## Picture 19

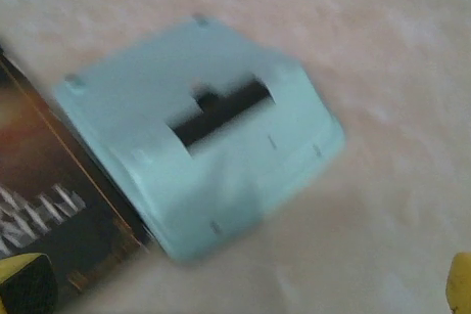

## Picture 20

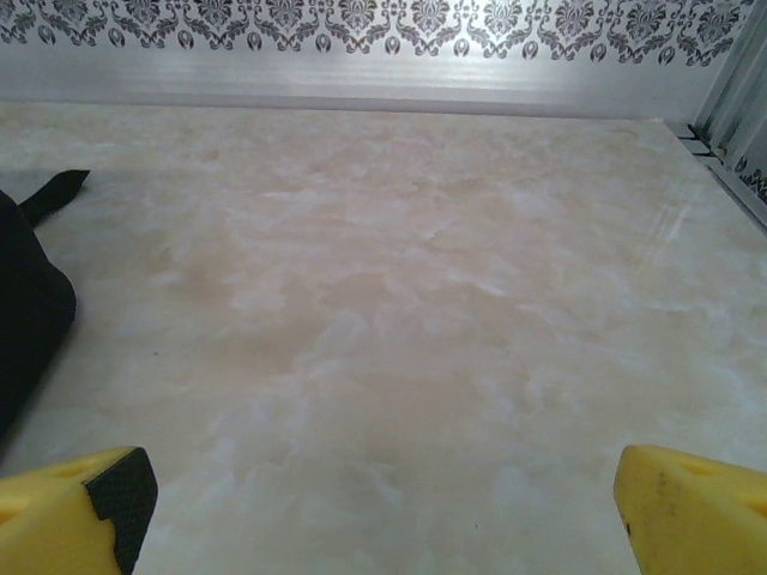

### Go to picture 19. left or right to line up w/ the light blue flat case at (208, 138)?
left

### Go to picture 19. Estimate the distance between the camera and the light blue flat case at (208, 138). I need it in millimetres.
198 millimeters

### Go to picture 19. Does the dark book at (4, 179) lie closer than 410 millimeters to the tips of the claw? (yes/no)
yes

